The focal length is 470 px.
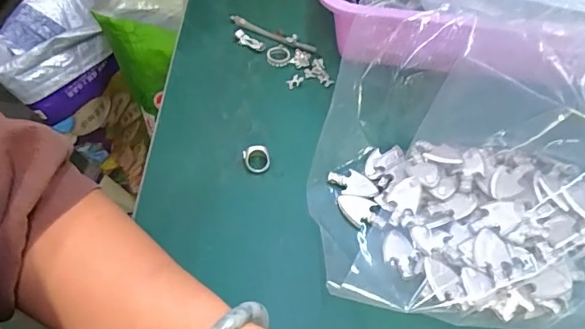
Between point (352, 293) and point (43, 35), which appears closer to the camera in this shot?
point (352, 293)

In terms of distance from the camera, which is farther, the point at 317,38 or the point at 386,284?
the point at 317,38

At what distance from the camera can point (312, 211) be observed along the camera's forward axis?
36.9 cm

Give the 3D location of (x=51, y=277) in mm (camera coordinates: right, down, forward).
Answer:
(-140, 66, 266)

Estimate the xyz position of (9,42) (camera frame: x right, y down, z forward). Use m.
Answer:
(-0.477, -0.206, 0.760)

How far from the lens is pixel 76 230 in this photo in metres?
0.274

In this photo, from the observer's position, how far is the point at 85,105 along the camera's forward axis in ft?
2.688

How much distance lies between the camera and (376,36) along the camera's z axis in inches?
15.36

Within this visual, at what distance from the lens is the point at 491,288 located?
0.330 meters

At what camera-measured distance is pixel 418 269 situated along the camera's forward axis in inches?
13.40

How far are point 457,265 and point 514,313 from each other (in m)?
0.044

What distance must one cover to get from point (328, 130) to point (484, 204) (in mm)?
128

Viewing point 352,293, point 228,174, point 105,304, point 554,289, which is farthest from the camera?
point 228,174

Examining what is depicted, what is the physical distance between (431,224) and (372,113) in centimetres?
10.4

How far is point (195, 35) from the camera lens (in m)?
0.488

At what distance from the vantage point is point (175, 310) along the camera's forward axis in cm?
25.2

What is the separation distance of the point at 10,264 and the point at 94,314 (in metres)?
0.056

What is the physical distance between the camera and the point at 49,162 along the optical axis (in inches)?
11.02

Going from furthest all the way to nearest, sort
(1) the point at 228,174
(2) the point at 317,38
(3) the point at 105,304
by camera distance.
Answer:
(2) the point at 317,38 > (1) the point at 228,174 > (3) the point at 105,304

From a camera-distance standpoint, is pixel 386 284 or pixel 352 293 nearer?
pixel 352 293

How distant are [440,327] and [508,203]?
10.5 centimetres

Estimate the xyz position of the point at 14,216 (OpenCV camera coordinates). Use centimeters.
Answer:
(-16.0, 3.0, 26.2)

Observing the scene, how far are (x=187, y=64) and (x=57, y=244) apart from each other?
248 mm
